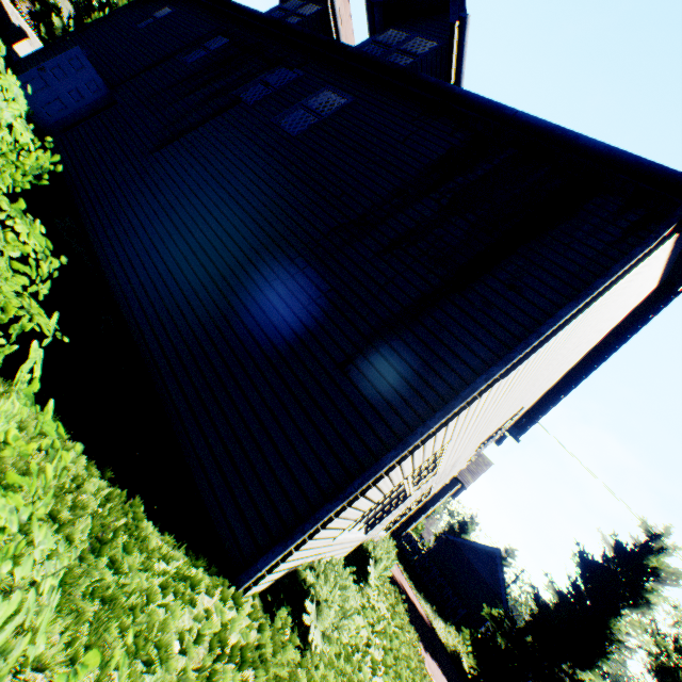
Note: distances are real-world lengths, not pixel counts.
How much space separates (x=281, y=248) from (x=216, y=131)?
436 centimetres

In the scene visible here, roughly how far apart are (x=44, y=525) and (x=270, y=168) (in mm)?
6966

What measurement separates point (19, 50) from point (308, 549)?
28938 millimetres

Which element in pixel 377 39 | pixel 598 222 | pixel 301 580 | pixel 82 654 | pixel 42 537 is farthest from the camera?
pixel 377 39

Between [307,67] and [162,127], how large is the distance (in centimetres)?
384

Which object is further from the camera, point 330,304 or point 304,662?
point 330,304

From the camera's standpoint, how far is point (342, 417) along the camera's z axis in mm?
3973

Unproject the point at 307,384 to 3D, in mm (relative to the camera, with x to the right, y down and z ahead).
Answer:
(-420, 539, 4262)

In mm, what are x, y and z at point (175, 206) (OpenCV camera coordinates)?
(-3235, -2631, 6656)

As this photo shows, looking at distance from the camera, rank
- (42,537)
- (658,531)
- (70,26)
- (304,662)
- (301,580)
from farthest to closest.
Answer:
1. (70,26)
2. (658,531)
3. (301,580)
4. (304,662)
5. (42,537)

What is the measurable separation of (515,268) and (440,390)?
6.55 feet

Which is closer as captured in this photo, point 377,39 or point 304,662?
point 304,662

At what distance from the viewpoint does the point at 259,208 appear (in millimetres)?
6113

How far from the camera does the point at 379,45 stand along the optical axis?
28.6 ft

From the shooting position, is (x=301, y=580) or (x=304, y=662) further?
(x=301, y=580)

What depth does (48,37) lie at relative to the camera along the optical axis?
29.8 meters

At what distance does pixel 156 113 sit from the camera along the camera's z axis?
8797 mm

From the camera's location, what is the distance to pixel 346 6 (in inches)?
448

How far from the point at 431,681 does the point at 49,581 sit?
1372 centimetres

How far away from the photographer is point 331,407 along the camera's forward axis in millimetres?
4051

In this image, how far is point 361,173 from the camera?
237 inches

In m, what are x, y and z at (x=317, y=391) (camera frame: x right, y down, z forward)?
(-0.29, 0.62, 4.19)

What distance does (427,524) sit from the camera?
228ft
